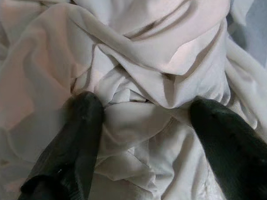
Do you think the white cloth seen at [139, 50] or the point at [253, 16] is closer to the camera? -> The white cloth seen at [139, 50]
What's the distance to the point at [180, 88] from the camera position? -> ~0.087 metres
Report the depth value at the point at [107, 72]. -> ~0.097 metres
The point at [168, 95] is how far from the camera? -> ~0.091 metres
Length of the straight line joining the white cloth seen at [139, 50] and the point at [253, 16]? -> ~0.077 metres
